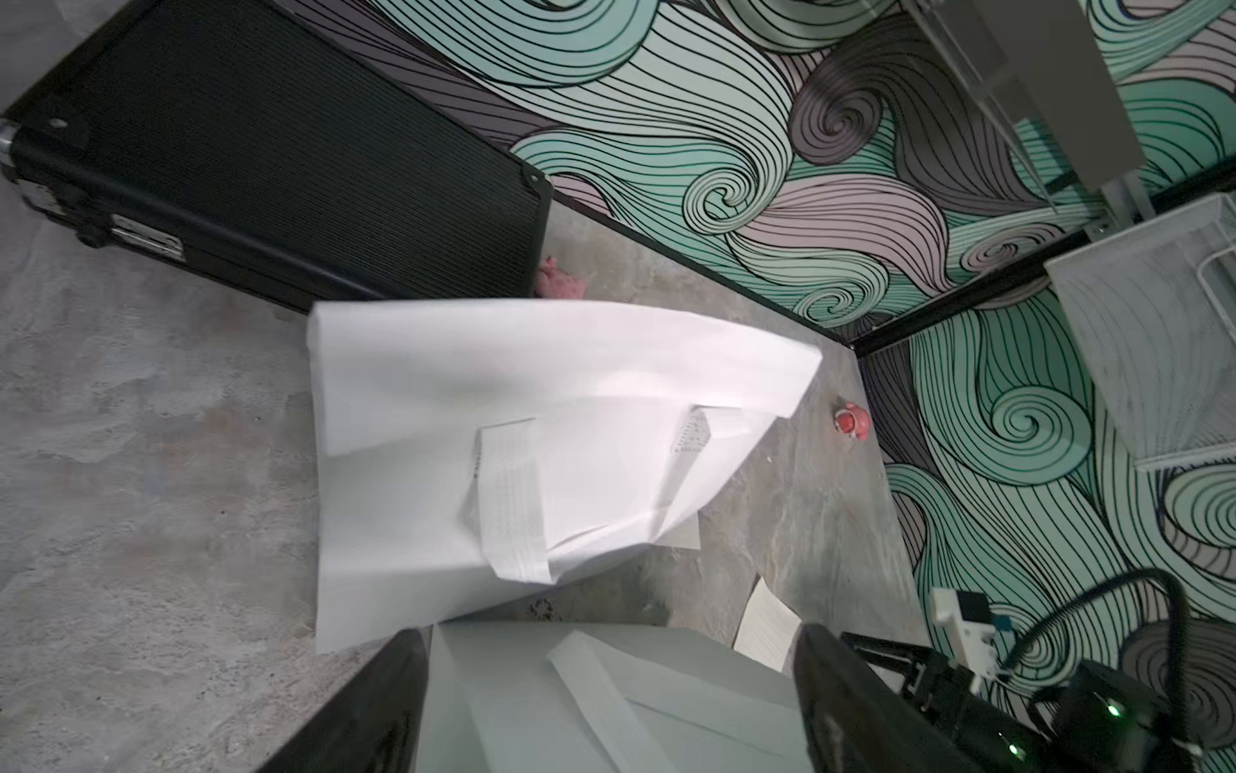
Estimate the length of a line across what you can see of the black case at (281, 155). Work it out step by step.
Physical size ≈ 20.8 cm
Edges: (240, 289), (318, 35)
Size in pixels = √((318 - 240)² + (289 - 35)²) = 266 px
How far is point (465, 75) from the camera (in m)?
0.448
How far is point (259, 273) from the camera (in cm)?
28.9
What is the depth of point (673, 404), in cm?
20.8
